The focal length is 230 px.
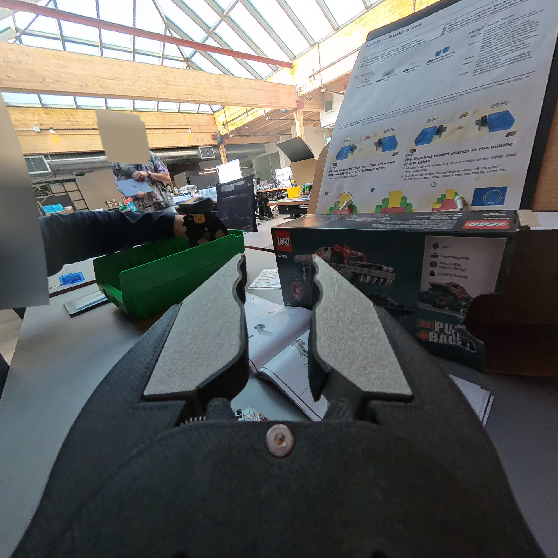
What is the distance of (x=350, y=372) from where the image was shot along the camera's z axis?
0.07m

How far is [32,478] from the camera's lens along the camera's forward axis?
0.21 metres

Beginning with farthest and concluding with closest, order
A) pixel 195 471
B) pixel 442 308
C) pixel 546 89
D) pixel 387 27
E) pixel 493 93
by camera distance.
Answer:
1. pixel 387 27
2. pixel 493 93
3. pixel 546 89
4. pixel 442 308
5. pixel 195 471

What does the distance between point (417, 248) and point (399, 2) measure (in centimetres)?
729.5

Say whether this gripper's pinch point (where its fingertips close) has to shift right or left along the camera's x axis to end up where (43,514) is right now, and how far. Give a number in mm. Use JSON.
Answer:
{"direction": "left", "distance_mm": 43}

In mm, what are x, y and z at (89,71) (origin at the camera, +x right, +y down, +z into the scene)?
(-3012, -3294, 3724)

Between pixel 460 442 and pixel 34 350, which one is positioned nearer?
pixel 460 442

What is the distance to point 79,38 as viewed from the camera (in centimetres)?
436.8

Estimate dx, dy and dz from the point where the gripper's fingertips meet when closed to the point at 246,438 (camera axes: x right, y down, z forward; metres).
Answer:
(-0.007, 0.048, -0.103)

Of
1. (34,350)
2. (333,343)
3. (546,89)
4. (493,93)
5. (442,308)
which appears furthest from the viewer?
(34,350)

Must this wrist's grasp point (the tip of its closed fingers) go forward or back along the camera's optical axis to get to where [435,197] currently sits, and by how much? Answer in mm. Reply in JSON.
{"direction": "forward", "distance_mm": 179}

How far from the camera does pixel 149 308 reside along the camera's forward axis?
1.445 ft

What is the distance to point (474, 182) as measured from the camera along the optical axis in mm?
305

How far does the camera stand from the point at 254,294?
1.547 ft

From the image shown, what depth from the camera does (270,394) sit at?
0.807 feet

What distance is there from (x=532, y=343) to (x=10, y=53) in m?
5.78

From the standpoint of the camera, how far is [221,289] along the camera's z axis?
4.02 inches

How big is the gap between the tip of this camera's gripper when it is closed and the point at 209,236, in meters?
0.46

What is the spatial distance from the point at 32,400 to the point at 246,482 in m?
0.41

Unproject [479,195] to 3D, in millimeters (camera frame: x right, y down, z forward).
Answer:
(257, -107, 300)

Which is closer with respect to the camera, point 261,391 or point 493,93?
point 261,391

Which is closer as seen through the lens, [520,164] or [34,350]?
[520,164]

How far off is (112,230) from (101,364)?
0.33 m

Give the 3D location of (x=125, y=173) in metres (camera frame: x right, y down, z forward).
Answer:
(-1.466, -1.007, 2.231)

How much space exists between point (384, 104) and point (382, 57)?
0.12 m

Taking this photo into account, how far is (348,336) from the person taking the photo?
8.0 centimetres

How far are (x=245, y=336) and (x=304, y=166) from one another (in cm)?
231.8
